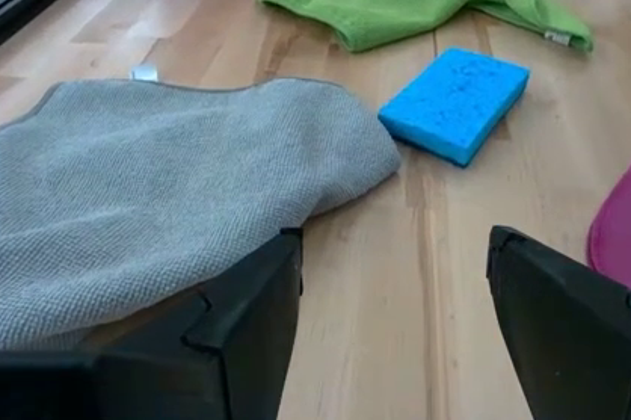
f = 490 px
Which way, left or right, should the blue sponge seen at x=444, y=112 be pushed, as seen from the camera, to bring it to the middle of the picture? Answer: left
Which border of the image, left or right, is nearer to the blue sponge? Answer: right
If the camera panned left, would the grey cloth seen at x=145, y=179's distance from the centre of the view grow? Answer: no
